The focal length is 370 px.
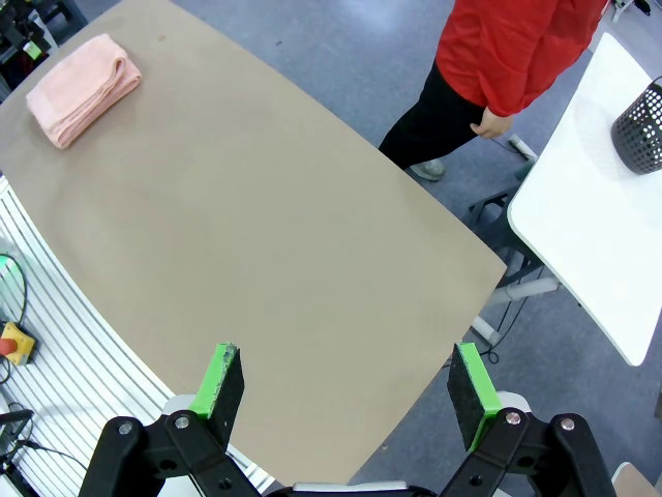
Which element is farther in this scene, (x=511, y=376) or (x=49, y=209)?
(x=511, y=376)

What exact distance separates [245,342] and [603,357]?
6.885 ft

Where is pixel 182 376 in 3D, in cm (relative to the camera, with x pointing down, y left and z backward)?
(21.0, 25.9, -59.0)

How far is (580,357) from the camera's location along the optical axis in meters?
1.70

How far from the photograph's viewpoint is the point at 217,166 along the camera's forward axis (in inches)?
26.90

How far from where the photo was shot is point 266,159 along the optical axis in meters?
0.70

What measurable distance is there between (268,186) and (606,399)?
7.282 ft

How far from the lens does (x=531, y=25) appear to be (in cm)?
50.3

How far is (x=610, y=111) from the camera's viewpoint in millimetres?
904

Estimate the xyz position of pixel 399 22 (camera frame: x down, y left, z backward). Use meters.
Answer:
(-1.429, -0.417, -1.968)

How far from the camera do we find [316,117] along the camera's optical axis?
0.74 meters

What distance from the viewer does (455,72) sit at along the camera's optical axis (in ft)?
2.49

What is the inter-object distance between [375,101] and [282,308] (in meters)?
1.48

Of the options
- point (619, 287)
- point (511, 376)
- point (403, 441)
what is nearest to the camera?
point (619, 287)

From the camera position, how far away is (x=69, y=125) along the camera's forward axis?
619 millimetres

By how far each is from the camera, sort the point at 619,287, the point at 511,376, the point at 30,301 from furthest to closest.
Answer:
1. the point at 511,376
2. the point at 619,287
3. the point at 30,301

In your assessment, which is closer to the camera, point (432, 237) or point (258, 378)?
point (258, 378)

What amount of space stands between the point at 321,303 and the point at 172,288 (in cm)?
26.8

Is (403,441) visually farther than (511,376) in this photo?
No

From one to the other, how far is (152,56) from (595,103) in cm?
126.1

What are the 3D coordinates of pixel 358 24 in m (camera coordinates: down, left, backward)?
(-1.359, -0.156, -1.916)

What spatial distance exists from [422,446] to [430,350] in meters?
1.11

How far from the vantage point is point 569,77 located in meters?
2.16
